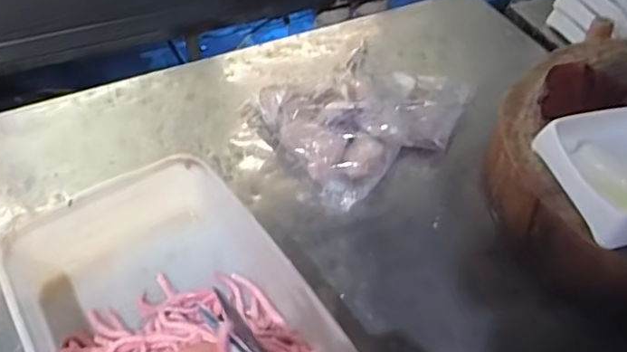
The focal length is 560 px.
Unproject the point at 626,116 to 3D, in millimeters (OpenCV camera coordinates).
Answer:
(361, -70, 696)

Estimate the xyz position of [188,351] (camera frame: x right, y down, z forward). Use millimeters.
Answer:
(-83, 116, 362)

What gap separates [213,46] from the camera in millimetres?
2085

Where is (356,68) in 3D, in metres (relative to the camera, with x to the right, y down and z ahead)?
(0.059, -0.157, 0.823)

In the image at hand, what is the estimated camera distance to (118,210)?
66.8cm

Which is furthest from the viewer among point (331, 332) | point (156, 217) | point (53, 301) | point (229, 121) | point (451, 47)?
point (451, 47)

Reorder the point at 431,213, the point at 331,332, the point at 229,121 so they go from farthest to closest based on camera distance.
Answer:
1. the point at 229,121
2. the point at 431,213
3. the point at 331,332

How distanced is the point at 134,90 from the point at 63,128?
0.127 metres

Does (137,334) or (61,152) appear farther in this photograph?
(61,152)

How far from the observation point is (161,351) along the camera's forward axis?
0.542 metres

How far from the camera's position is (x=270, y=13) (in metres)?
1.733

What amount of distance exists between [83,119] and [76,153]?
6.7cm

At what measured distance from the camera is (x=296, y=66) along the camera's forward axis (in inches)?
36.77

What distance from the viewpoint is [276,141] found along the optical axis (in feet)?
2.652

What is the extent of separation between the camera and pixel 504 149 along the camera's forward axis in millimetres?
703

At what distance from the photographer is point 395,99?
817mm

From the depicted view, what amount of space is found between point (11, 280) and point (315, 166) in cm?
40.1

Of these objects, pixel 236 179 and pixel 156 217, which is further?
pixel 236 179

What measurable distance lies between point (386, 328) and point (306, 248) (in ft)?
0.442

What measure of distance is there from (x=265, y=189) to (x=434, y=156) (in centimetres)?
25.6

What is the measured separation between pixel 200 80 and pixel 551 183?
20.79 inches

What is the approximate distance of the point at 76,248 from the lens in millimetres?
647
